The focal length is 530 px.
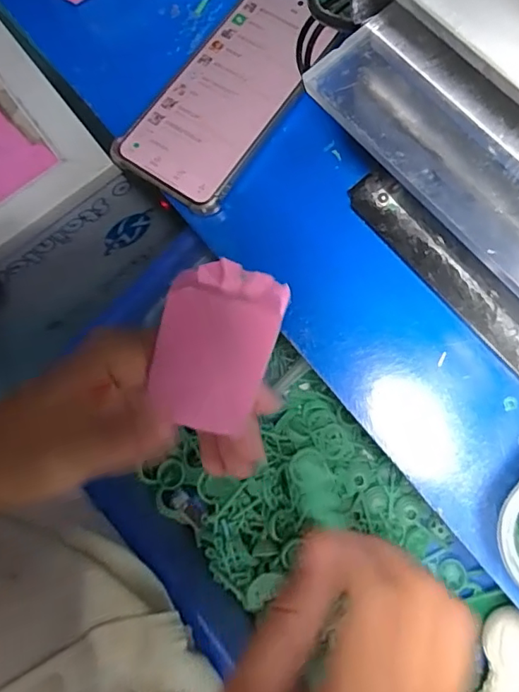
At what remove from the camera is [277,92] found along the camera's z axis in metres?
0.300

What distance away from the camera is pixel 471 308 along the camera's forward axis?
0.268 meters

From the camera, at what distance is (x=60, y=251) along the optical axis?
56.7 cm

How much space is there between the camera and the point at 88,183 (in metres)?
0.499

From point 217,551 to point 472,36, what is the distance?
14.91 inches

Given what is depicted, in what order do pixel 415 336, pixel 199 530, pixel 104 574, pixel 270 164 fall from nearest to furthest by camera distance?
pixel 415 336
pixel 270 164
pixel 104 574
pixel 199 530

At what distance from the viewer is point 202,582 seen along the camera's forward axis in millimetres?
410

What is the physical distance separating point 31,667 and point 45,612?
1.18 inches

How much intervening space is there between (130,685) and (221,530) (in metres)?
0.099

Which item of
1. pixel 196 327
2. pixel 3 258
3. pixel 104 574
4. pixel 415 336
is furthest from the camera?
pixel 3 258

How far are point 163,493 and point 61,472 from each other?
0.208m

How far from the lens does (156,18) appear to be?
0.342 meters

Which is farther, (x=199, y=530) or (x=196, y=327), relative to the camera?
(x=199, y=530)

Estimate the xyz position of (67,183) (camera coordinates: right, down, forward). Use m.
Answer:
(-0.173, -0.155, 0.497)

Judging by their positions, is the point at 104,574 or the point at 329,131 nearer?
the point at 329,131

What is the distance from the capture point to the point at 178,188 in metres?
0.312

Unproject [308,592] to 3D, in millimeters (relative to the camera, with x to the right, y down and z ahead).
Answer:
(20, 83, 209)

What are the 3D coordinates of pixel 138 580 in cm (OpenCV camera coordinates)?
(-6.5, 12.9, 36.3)

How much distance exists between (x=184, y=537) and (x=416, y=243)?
0.888 feet

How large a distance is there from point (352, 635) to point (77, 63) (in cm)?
35.9

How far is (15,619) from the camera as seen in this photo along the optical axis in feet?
1.005

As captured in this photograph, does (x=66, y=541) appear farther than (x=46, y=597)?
Yes

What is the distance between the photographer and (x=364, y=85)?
7.10 inches
